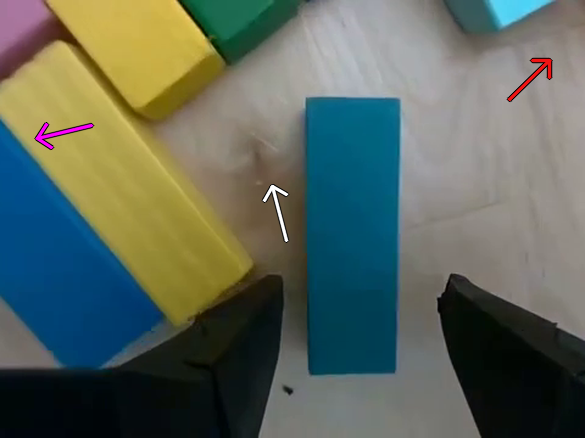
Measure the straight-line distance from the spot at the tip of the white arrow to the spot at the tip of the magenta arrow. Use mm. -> approx. 59 mm
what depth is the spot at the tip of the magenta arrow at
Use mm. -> approx. 103 mm
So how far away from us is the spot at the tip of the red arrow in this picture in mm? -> approx. 107 mm
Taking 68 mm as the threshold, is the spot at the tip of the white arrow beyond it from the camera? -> yep
